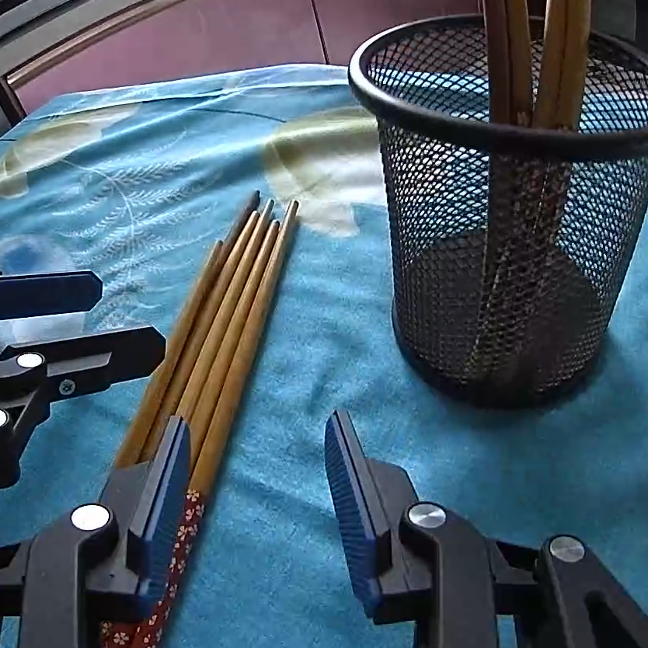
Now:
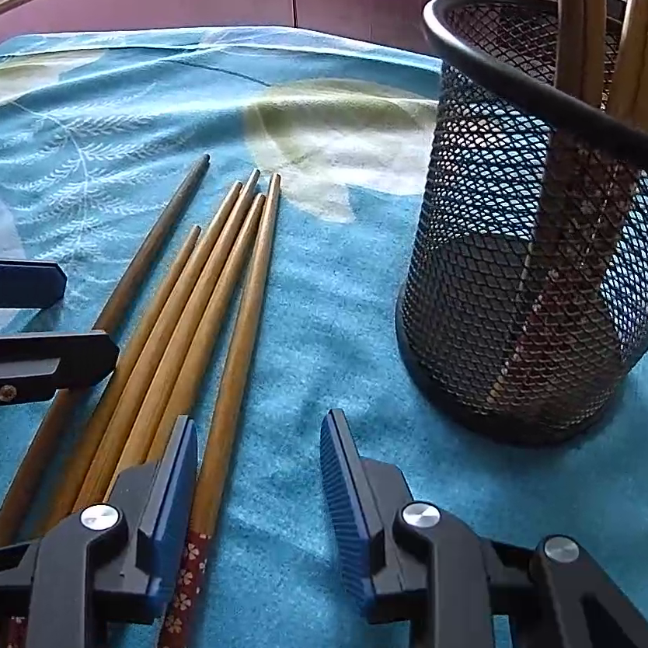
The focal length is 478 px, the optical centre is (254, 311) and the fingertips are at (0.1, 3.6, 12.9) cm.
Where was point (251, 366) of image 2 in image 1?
[271, 362]
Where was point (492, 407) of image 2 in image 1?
[469, 375]
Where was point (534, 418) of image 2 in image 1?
[509, 383]
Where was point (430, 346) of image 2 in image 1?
[416, 332]
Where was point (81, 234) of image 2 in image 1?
[131, 269]
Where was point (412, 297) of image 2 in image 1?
[398, 295]
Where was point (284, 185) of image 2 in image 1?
[299, 210]
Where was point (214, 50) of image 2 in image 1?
[235, 95]
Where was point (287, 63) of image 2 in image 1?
[299, 98]
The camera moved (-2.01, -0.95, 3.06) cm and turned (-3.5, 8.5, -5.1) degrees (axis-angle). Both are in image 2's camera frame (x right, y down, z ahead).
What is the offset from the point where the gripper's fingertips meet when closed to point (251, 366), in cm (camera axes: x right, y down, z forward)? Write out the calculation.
Same point in image 1: (271, 362)
Lens distortion: small
With the camera's turn undone = (271, 362) rotated by (3.5, -8.5, 5.1) degrees = (197, 331)
Shift in x = 197 − 251 = -54 px
Pixels from centre = 197 − 254 = -57 px
Depth = (focal length × move right − pixels from centre × move ahead) ÷ shift = (478 × (-2.01) − (-57) × 3.06) ÷ (-54) = (-960.78 − (-174.42)) ÷ (-54) = -786.36 ÷ (-54) = 14.6 cm
Right of the camera = (x − centre x) × depth ÷ focal length = (251 − 254) × 14.6 ÷ 478 = -0.1 cm
Down from the camera = (y − centre y) × depth ÷ focal length = (366 − 311) × 14.6 ÷ 478 = 1.7 cm
Offset = (right, down, depth) − fingertips = (-0.1, 1.7, 14.6) − (0.1, 3.6, 12.9) = (-0.2, -1.9, 1.7) cm
Between the fingers? no
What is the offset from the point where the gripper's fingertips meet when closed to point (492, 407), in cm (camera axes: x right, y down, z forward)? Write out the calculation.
Same point in image 1: (469, 375)
Lens distortion: noticeable, but triangulation still works here
With the camera's turn undone = (469, 375) rotated by (3.5, -8.5, 5.1) degrees = (383, 358)
Shift in x = 383 − 492 = -109 px
Pixels from centre = 383 − 254 = 129 px
Depth = (focal length × move right − pixels from centre × move ahead) ÷ shift = (478 × (-2.01) − 129 × 3.06) ÷ (-109) = (-960.78 − 394.74) ÷ (-109) = -1355.52 ÷ (-109) = 12.4 cm
Right of the camera ≈ 6.8 cm
Down from the camera ≈ 2.8 cm
Offset = (right, down, depth) − fingertips = (6.8, 2.8, 12.4) − (0.1, 3.6, 12.9) = (6.7, -0.8, -0.5) cm
Between the fingers? no
